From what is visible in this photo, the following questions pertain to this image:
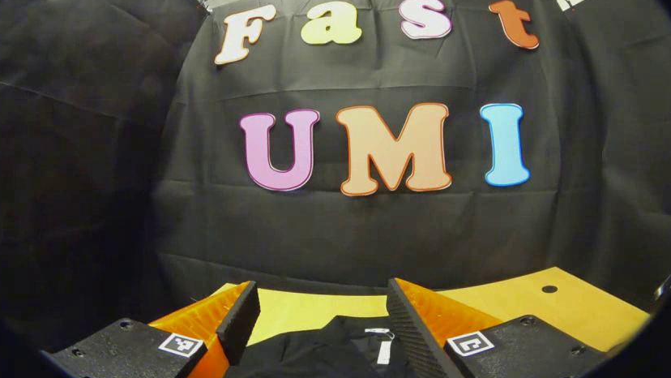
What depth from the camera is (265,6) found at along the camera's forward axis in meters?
0.782

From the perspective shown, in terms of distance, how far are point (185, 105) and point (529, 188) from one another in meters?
1.293

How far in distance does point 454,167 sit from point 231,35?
102.7 centimetres

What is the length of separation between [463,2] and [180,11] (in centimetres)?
110.1

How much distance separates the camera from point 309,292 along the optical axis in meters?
0.797

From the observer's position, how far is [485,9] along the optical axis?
578 millimetres

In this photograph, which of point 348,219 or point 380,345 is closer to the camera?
point 380,345

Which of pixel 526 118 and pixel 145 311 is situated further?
pixel 145 311

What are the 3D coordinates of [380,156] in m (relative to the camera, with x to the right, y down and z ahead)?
(0.127, -0.103, 0.706)

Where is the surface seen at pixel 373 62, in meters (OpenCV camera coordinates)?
(0.125, -0.440, 0.701)

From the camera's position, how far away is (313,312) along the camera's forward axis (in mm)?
560

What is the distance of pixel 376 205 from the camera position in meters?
0.722

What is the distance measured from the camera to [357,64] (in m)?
0.715

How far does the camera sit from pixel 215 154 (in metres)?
0.854

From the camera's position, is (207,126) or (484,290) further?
(207,126)

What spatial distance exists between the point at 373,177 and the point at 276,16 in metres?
0.799

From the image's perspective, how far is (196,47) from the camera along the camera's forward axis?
83.5 centimetres

